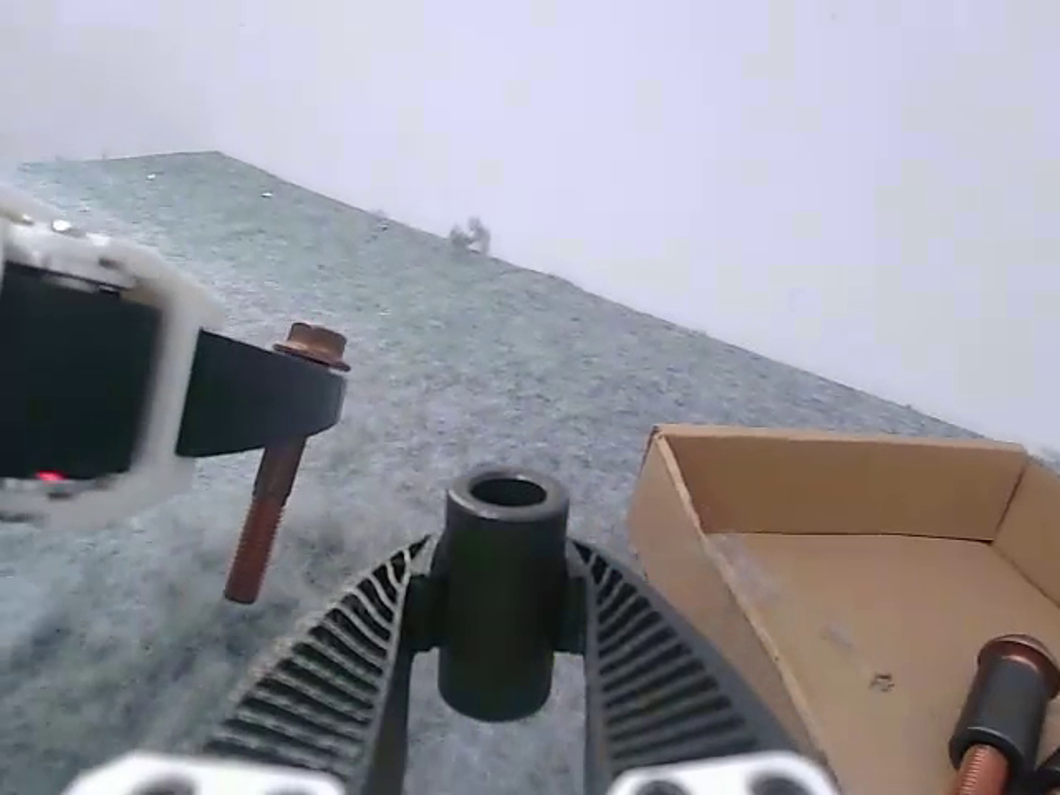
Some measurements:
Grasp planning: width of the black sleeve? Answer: Roughly 0.8 in
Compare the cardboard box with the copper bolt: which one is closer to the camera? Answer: The copper bolt
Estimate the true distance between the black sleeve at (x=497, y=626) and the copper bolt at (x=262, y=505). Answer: Roughly 3.4 in
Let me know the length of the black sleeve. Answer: Roughly 1.5 in
